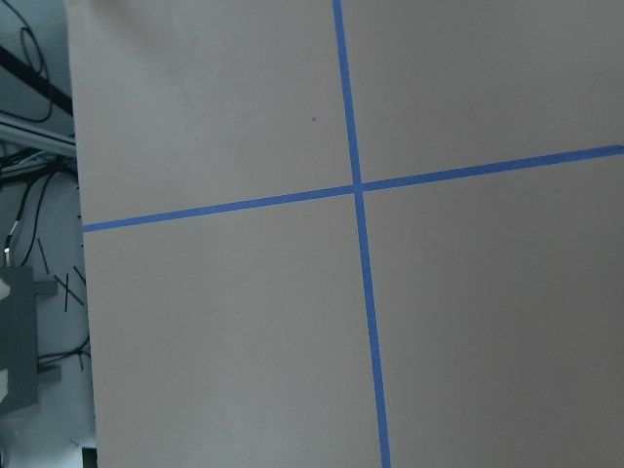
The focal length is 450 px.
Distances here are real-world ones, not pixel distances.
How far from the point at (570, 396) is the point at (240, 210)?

41.9 cm

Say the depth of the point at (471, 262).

48.8 cm

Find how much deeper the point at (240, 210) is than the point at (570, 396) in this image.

11.7 cm

